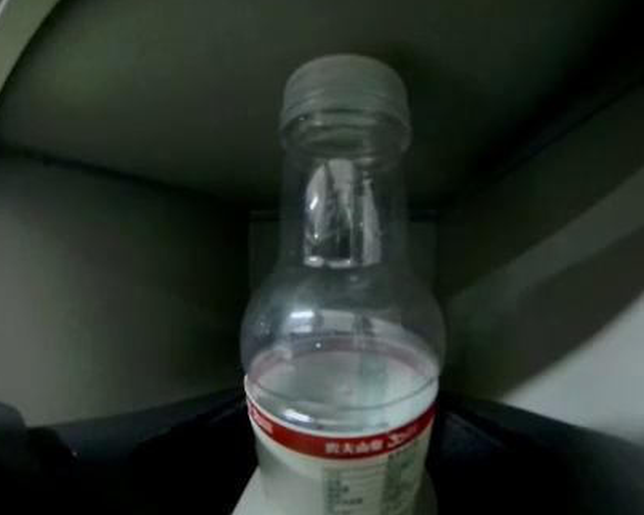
Q1. What is the depth value of point 472,391? A rough figure will do.
A1. Looks like 15 centimeters.

Q2. How far does the camera sit from point 331,362? A rough figure will do.
A2. Approximately 6 centimeters.

Q3. Figure out whether point 369,461 or point 515,259 is nearer the camera.
A3. Going with point 369,461.

